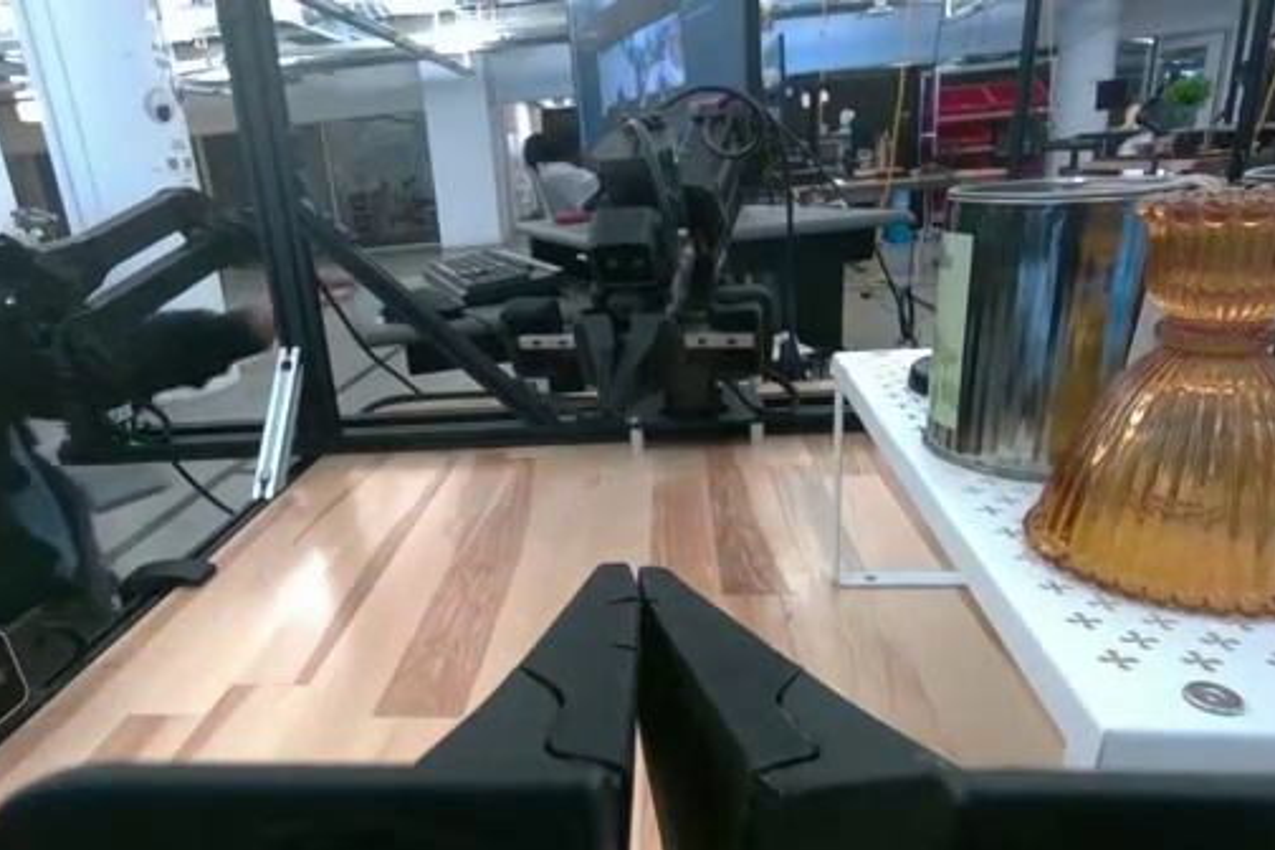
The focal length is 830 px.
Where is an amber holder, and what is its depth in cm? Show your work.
Location: (1213, 431)
Edges: (1189, 194), (1191, 609)
Apparent size = √((1191 - 1189)² + (609 - 194)²) = 415 px
Real size ≈ 9.5 cm
Distance from the camera = focal length · real size / apparent size = 830 · 9.5 / 415 = 19.0 cm
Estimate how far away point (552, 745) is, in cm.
6.1
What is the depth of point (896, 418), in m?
0.34
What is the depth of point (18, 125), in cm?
379.4
